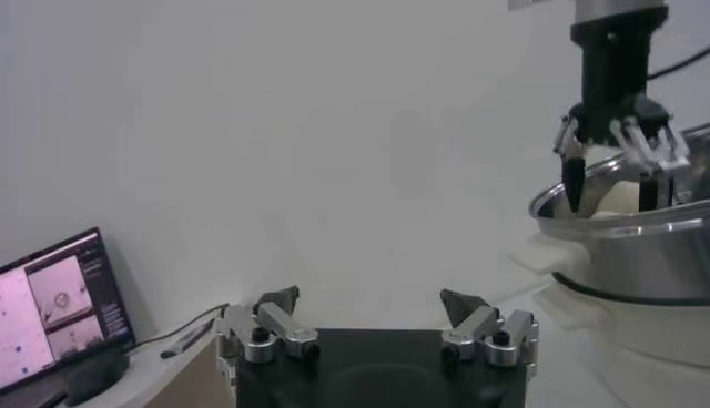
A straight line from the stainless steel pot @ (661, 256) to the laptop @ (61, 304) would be 997 mm long.
